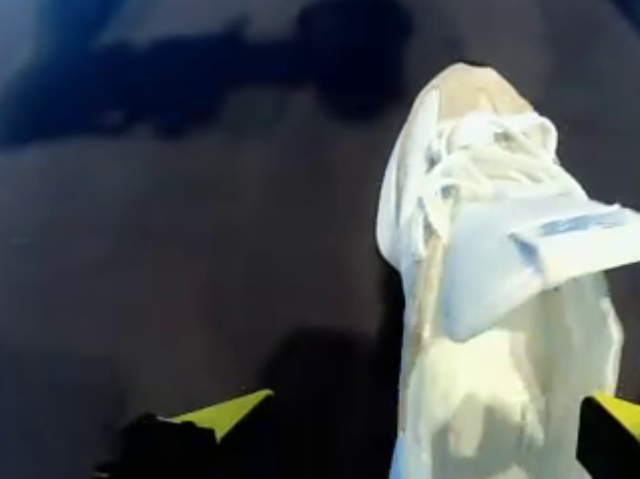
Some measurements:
Between the spot at <446, 53> and the shoe @ <498, 411>, the more distant from the lens is the spot at <446, 53>.
Comparing how far the spot at <109, 121> and the spot at <464, 471> are from the camera, the nearer is the spot at <464, 471>.
The distance between the lens and the spot at <520, 465> is 0.176 meters.
The extra depth of the spot at <458, 1> over the spot at <560, 131> is 0.054 meters.
As the crow flies, the shoe @ <498, 411> to the spot at <464, 471> is 0.037 meters.
The camera sees the spot at <616, 147> at a depth of 0.254 meters.
Straight-line distance, the spot at <109, 121> to the spot at <446, 53>: 0.279 meters.
